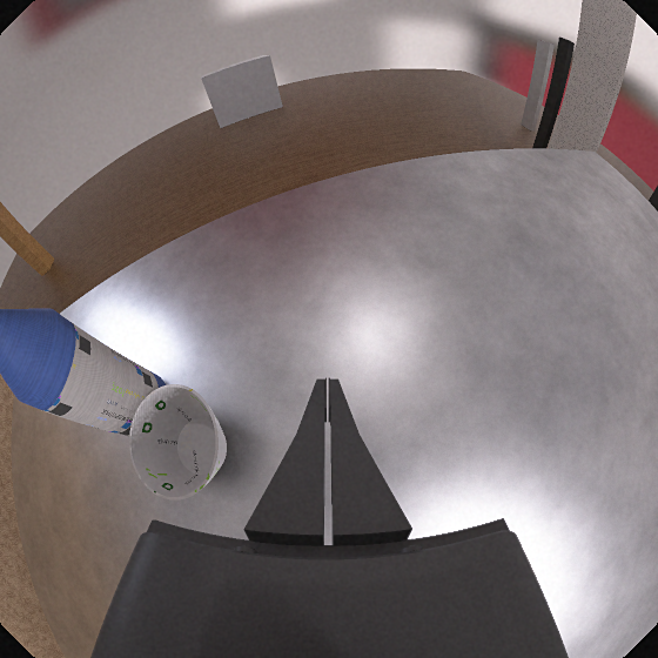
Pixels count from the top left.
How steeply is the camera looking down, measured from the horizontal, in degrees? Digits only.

62

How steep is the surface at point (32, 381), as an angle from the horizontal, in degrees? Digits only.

62

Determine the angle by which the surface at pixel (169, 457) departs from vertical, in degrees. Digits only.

23

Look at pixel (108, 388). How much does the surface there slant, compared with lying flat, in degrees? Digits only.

90

